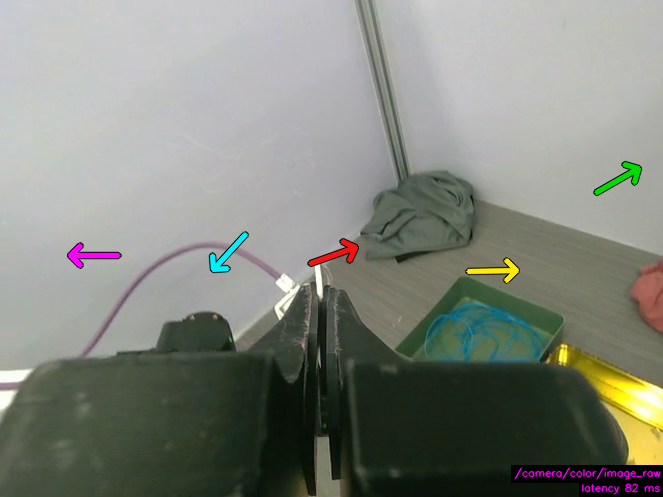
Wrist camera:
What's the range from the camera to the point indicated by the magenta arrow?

65.8 centimeters.

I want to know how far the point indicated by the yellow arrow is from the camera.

75.9 centimeters.

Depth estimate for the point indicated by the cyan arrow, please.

83.6 centimeters.

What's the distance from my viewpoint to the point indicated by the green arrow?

63.1 centimeters.

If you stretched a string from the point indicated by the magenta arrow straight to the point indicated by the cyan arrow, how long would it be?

25.8 centimeters.

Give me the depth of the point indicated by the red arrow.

94.5 centimeters.

